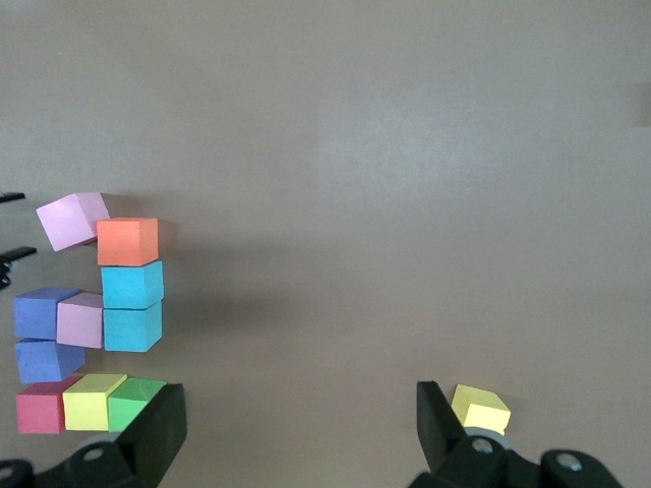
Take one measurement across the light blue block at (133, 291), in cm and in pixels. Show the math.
True size ≈ 5.9 cm
Edge pixels: (131, 268), (135, 309)
Apparent size = sqrt((135 - 131)^2 + (309 - 268)^2) = 41 px
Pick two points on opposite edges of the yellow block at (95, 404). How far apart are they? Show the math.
True size ≈ 8.2 cm
Edge pixels: (95, 374), (95, 430)
Apparent size = 430 - 374 = 56 px
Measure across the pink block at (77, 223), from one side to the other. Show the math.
True size ≈ 6.5 cm
Edge pixels: (65, 196), (85, 242)
Apparent size = sqrt((85 - 65)^2 + (242 - 196)^2) = 50 px
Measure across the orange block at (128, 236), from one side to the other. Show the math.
True size ≈ 6.6 cm
Edge pixels: (128, 218), (128, 265)
Apparent size = 265 - 218 = 47 px
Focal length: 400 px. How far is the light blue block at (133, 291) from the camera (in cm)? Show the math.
Depth = focal length * true size / apparent size = 400 * 5.9 / 41 = 57.6 cm
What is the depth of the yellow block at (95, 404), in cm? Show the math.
Depth = focal length * true size / apparent size = 400 * 8.2 / 56 = 58.6 cm
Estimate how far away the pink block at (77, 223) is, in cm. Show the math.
Depth = focal length * true size / apparent size = 400 * 6.5 / 50 = 52.0 cm
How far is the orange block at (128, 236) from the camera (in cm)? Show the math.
Depth = focal length * true size / apparent size = 400 * 6.6 / 47 = 56.2 cm
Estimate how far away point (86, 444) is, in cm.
10.8
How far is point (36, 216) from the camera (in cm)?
59.2
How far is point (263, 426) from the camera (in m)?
0.63
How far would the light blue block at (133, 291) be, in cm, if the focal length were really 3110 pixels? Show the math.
Depth = focal length * true size / apparent size = 3110 * 5.9 / 41 = 447.5 cm
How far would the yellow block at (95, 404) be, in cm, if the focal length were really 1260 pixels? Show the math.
Depth = focal length * true size / apparent size = 1260 * 8.2 / 56 = 184.5 cm
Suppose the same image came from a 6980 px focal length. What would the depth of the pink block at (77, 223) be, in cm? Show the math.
Depth = focal length * true size / apparent size = 6980 * 6.5 / 50 = 907.4 cm
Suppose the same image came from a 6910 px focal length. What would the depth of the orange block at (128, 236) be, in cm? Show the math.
Depth = focal length * true size / apparent size = 6910 * 6.6 / 47 = 970.3 cm
